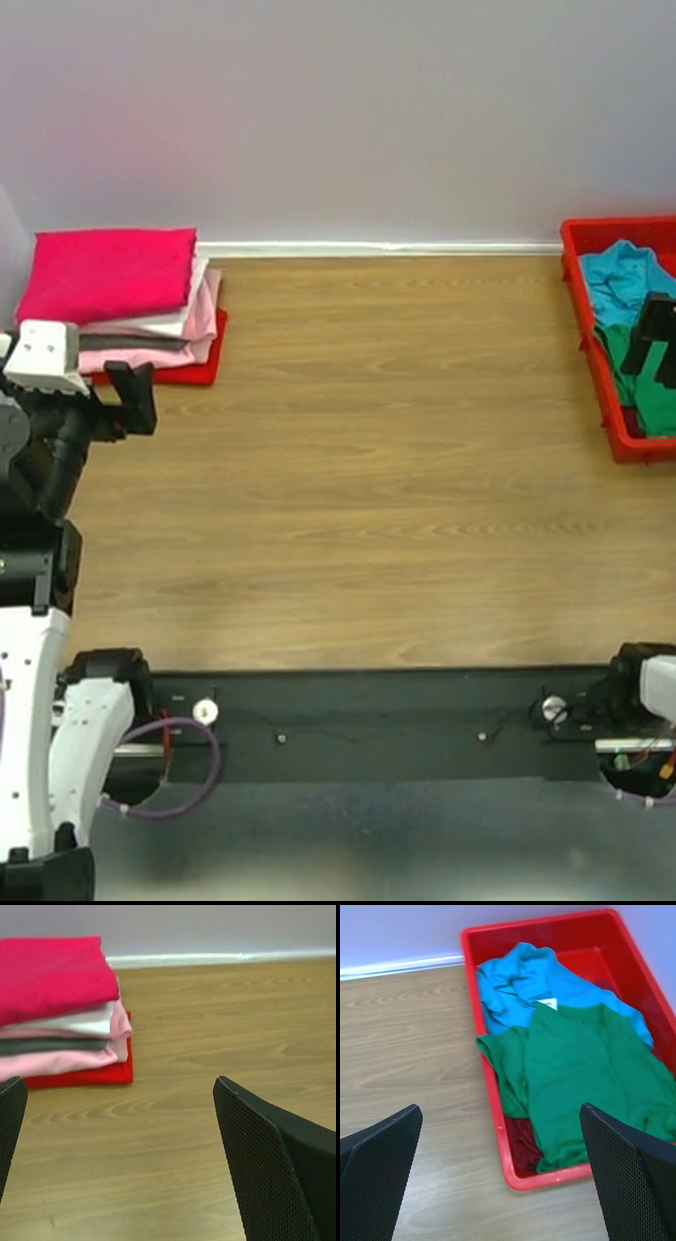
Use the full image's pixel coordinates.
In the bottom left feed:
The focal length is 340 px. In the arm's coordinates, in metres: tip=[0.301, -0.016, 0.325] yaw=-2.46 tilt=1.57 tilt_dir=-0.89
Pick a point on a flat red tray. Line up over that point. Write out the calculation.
Flat red tray: pixel (87, 1076)
Where the gripper would land: (114, 1228)
Offset right in the picture ≈ -0.044 m
Offset up in the picture ≈ 0.192 m
Picture right, in the arm's axes = (cos(yaw), sin(yaw)) = (cos(-2.46), sin(-2.46)) = (-0.777, -0.630)
Picture up, in the arm's axes = (-sin(yaw), cos(yaw)) = (0.630, -0.777)
Move = offset right × picture right + offset up × picture up = -0.044 × (-0.777, -0.630) + 0.192 × (0.630, -0.777) = (0.155, -0.121) m
Goal = tip + move = (0.301, -0.016) + (0.155, -0.121) = (0.456, -0.137) m
Distance to move = √(0.155² + (-0.121)²) = 0.197 m
Lined up before the move (within 0.02 m)? 0.197 ≥ 0.02, so no
